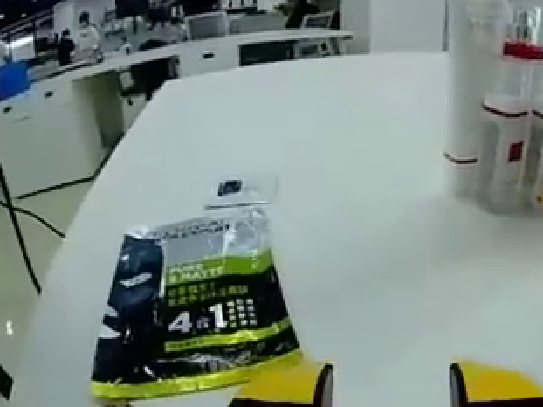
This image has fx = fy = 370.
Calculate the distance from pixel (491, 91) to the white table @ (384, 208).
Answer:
4.8 inches
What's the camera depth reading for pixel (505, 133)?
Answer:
8.6 inches
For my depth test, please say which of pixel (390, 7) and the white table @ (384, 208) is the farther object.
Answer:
pixel (390, 7)
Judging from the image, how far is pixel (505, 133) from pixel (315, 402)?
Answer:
9.0 inches
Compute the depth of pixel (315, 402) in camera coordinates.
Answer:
3.3 inches
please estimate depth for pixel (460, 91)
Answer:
9.4 inches
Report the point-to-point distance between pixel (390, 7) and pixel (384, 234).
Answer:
107.5 inches
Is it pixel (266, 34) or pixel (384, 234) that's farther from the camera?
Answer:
pixel (266, 34)
